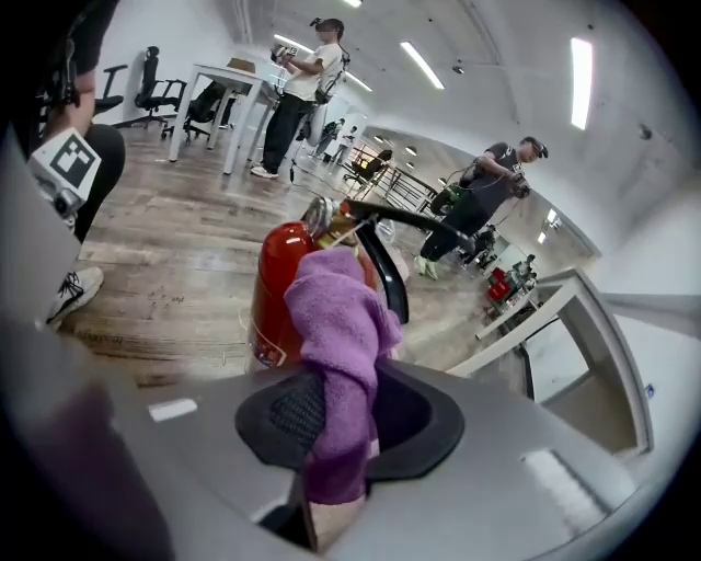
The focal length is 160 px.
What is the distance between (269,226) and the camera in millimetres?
836

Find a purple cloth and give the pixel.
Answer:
(341, 329)

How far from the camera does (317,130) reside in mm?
1252

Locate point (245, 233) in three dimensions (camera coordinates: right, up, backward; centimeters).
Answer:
(-50.4, 20.0, -69.6)

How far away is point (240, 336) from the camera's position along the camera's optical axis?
15.84 inches

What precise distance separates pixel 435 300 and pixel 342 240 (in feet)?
4.553

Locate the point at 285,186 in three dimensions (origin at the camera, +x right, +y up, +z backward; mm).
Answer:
(-629, 836, -1385)

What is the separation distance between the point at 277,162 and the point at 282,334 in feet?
5.707

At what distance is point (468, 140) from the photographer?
2.714 meters

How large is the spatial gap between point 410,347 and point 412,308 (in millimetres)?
325

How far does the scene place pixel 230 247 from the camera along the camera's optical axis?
1.952ft

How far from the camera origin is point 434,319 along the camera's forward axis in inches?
42.16

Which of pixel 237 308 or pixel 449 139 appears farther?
pixel 449 139

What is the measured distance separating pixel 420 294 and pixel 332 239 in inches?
48.73

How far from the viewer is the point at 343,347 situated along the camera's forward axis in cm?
7.7

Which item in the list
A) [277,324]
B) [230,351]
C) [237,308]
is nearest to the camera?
[277,324]

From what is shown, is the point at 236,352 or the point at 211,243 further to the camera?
the point at 211,243

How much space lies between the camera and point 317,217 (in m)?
0.128
